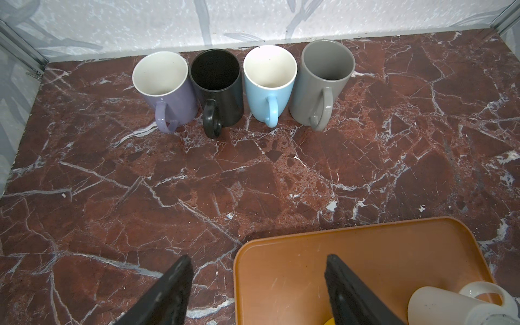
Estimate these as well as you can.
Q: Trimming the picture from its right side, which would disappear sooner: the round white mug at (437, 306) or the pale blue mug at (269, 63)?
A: the round white mug
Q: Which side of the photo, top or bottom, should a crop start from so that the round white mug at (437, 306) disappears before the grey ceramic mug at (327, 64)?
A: bottom
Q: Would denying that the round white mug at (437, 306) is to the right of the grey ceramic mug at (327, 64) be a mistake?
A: yes
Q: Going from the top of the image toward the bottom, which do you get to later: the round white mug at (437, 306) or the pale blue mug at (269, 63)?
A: the round white mug
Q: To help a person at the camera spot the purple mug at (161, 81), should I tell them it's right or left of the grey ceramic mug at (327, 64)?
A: left
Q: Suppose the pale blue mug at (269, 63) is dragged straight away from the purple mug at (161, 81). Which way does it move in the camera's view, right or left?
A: right
